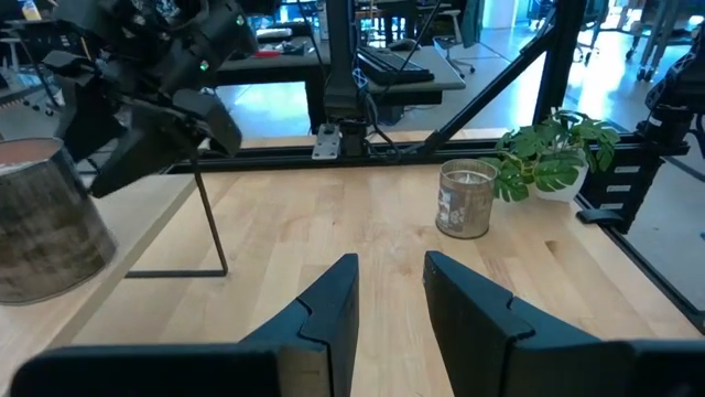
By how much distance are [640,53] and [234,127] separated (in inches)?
214.17

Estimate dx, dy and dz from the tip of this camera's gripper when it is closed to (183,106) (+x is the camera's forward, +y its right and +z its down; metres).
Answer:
(0.144, -0.133, -0.088)

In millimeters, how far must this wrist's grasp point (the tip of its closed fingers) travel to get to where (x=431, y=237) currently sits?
413

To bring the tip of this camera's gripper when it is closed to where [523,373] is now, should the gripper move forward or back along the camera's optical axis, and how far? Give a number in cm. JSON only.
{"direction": "back", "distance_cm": 5.5}

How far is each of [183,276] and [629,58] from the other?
17.991 feet

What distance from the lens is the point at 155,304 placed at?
42.4 cm

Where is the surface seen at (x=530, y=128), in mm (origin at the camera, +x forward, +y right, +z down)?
(553, 273, -115)

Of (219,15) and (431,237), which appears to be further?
(431,237)

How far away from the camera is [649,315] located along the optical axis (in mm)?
376

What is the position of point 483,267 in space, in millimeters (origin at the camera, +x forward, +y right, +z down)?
(451, 162, 83)

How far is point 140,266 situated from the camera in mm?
483

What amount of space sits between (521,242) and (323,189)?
33.5 centimetres

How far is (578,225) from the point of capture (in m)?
0.515

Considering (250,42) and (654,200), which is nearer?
(250,42)

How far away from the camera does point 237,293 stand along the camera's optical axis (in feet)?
1.423

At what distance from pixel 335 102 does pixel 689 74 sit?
61.6cm

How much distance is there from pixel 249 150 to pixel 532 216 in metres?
0.564

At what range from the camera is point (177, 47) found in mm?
281

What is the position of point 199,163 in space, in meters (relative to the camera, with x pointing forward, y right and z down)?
(0.723, -0.316, -0.078)

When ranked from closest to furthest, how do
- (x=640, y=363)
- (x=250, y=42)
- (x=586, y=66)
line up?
1. (x=640, y=363)
2. (x=250, y=42)
3. (x=586, y=66)

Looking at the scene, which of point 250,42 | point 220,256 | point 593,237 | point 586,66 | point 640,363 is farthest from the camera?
point 586,66

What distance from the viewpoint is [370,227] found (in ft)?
1.763

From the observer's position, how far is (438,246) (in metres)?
0.491

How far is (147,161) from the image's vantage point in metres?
0.272

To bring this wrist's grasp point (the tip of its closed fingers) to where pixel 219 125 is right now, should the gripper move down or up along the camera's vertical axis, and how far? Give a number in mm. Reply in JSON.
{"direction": "up", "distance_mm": 75}

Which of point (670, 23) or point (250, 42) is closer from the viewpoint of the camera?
point (250, 42)

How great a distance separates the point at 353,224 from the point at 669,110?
640mm
